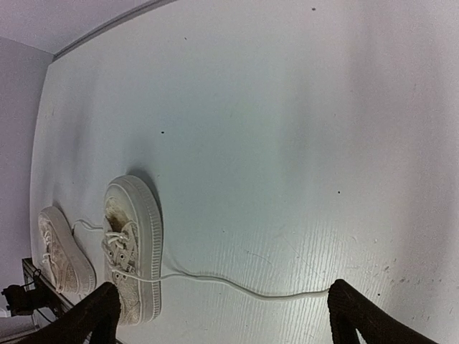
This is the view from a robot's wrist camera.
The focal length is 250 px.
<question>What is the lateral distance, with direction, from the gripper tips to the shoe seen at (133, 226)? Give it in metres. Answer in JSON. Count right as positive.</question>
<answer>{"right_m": -0.132}</answer>
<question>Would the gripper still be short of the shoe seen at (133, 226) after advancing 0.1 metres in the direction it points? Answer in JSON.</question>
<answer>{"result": true}</answer>
